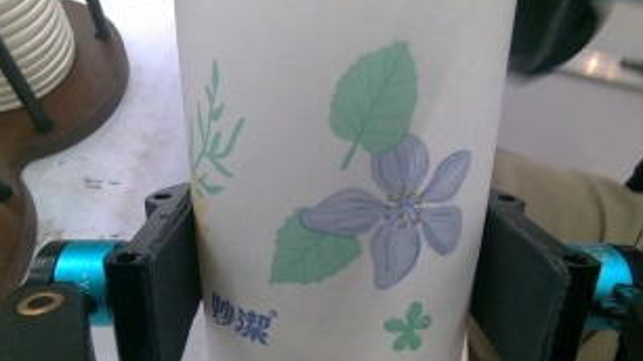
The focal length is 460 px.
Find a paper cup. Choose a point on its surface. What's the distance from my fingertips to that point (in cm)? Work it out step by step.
Where the fingertips would meet: pixel (326, 242), depth: about 11.4 cm
Paper cup: pixel (345, 51), depth: about 6.6 cm
Ahead = object depth - fingertip depth = 6.6 - 11.4 = -4.8 cm
Right of the fingertips: about -0.1 cm
Down from the fingertips: about -3.1 cm
Straight-line distance = sqrt(ahead^2 + right^2 + down^2) = sqrt((-4.8)^2 + (-0.1)^2 + (-3.1)^2) = 5.7 cm
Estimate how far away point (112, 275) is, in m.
0.07
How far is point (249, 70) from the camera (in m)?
0.07
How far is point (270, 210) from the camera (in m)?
0.08
